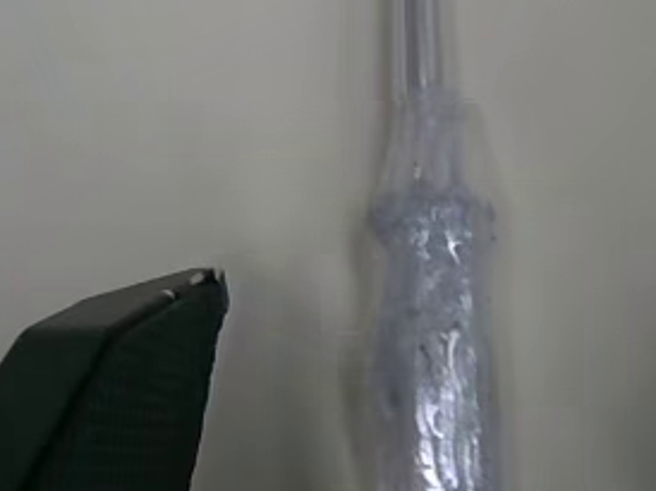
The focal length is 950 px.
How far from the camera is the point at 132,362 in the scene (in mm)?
79

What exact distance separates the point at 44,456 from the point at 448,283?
52 millimetres

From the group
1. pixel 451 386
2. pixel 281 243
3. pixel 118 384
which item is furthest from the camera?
pixel 281 243

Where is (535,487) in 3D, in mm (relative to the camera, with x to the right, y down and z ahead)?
(24, 28, 107)

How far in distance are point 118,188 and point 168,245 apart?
0.011 m

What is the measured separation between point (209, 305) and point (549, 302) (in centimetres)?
4.1

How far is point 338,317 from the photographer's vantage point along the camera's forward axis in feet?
0.383

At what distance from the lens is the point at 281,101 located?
127 millimetres

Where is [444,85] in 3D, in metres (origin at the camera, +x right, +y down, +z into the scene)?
(0.015, -0.021, 0.123)

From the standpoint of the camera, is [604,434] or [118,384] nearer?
[118,384]

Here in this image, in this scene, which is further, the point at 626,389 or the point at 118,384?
the point at 626,389

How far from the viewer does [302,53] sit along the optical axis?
0.422ft

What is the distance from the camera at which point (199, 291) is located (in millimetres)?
96

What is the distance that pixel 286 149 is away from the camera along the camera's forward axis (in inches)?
4.91

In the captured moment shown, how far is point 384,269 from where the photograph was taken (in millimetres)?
112

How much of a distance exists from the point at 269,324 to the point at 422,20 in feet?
0.145

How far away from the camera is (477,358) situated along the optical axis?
0.105 m

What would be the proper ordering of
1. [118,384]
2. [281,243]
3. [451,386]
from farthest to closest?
1. [281,243]
2. [451,386]
3. [118,384]

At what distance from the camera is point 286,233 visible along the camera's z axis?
121mm

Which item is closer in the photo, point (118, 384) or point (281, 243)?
point (118, 384)

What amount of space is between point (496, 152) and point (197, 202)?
0.127 ft

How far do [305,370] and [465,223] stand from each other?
0.026m

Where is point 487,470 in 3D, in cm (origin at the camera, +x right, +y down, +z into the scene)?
(1.7, 2.4, 10.0)
